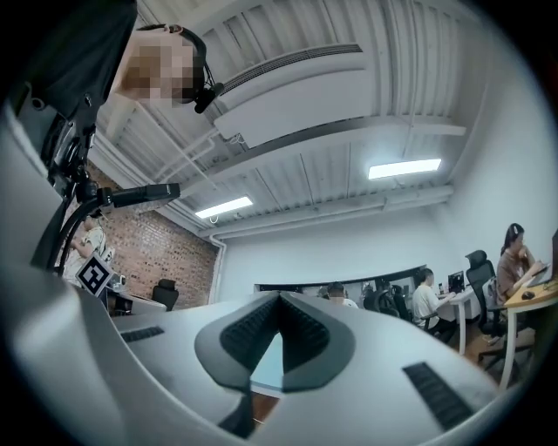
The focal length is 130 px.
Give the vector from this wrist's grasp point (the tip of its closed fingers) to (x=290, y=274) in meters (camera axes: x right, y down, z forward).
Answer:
(0.252, 1.061, 2.540)

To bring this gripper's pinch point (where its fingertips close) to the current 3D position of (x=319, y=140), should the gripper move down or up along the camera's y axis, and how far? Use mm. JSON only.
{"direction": "up", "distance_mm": 993}

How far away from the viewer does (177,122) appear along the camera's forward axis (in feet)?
4.091

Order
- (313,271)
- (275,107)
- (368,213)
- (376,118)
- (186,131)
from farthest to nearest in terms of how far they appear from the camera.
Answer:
(313,271) → (368,213) → (186,131) → (376,118) → (275,107)

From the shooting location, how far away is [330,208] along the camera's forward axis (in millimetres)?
2191

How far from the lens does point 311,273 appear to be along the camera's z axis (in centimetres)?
251.5

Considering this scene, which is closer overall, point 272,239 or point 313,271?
point 313,271

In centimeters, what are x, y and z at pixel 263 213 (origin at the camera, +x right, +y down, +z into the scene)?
(-37.2, -19.6, 315.1)

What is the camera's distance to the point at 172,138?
4.652 ft

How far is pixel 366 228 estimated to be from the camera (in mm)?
2453

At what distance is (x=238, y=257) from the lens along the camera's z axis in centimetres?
324.6

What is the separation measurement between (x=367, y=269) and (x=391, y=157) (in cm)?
204.3

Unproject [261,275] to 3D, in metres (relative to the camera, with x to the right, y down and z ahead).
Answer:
(-0.407, 1.220, 2.841)

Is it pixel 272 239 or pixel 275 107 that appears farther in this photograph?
pixel 272 239

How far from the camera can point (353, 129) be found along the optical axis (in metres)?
1.188

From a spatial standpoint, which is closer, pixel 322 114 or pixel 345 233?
pixel 322 114

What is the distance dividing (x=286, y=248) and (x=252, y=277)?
103.7 cm

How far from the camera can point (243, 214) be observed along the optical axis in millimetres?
3158

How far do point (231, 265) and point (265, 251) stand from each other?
100.9 centimetres

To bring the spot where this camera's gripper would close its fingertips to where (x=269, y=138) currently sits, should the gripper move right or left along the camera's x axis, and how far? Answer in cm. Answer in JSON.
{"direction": "left", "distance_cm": 9.7}

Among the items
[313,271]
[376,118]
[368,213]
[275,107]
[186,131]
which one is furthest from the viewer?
[313,271]

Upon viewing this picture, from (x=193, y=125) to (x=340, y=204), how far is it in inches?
100.52

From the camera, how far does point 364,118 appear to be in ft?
4.024

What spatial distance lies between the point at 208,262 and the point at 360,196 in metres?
3.907

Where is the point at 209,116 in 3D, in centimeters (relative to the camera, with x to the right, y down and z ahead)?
(-87.0, -132.7, 127.2)

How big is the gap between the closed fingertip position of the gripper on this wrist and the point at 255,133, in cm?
157.2

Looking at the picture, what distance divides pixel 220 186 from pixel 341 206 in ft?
7.391
